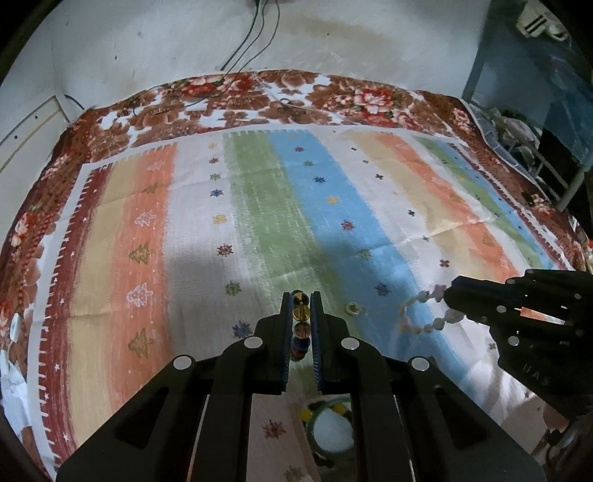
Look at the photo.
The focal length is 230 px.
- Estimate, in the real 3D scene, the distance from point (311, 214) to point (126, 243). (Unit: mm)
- 305 mm.
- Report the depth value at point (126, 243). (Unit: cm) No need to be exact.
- 28 cm.
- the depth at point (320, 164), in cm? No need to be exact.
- 45 cm.
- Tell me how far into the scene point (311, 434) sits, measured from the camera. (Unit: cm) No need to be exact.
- 17 cm.
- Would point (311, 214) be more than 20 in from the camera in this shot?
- No.
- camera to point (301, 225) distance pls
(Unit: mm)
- 345 mm.
